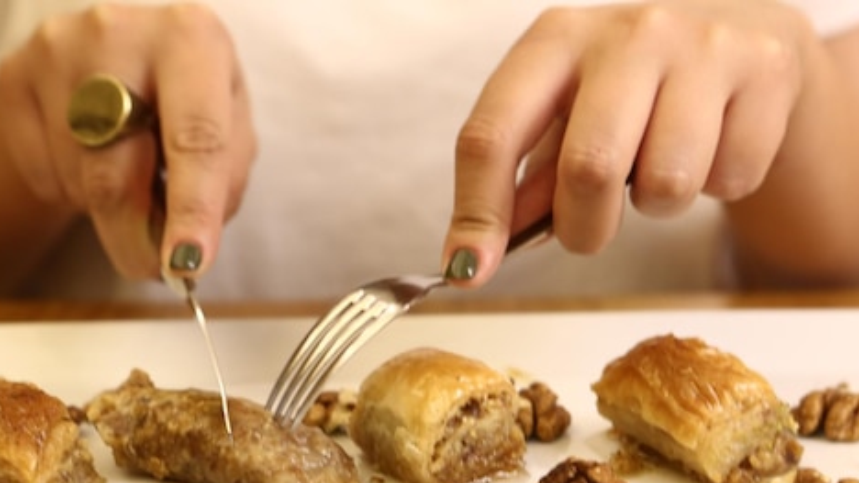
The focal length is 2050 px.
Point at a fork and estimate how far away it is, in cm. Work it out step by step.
Position in the image: (358, 331)
Edges: (267, 401), (549, 213)
Apparent size = sqrt((549 - 267)^2 + (401 - 213)^2) = 339 px
Physical size: about 10.6 cm
Depth = focal length * physical size / apparent size = 2050 * 10.6 / 339 = 64.1 cm
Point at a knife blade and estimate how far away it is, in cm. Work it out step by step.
Position in the image: (206, 335)
Edges: (164, 269), (234, 439)
Apparent size = sqrt((234 - 164)^2 + (439 - 269)^2) = 184 px
Physical size: about 6.0 cm
Depth = focal length * physical size / apparent size = 2050 * 6.0 / 184 = 66.8 cm
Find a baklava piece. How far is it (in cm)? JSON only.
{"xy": [215, 454], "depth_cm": 60.1}
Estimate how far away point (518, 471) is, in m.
0.62
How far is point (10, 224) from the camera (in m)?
0.84
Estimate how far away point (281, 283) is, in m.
0.88
